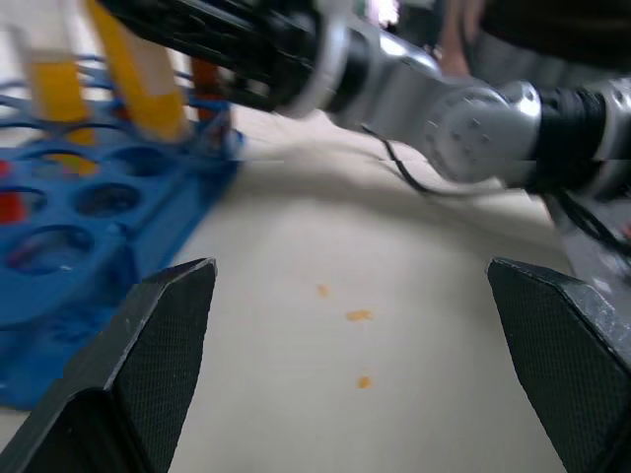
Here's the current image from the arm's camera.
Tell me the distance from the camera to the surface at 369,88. Approx. 220 millimeters.
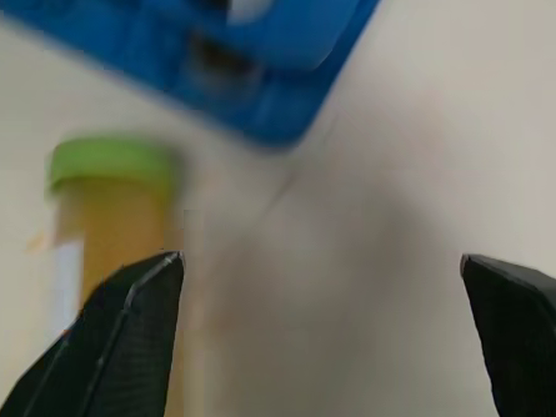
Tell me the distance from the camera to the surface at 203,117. Approx. 186 millimeters.
